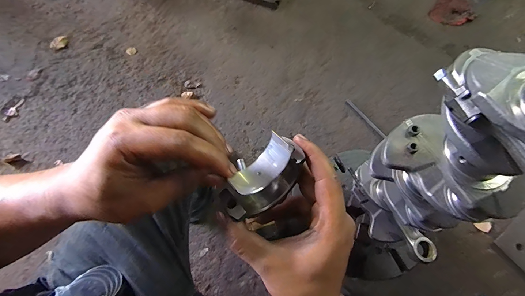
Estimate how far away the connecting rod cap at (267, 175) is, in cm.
23.3
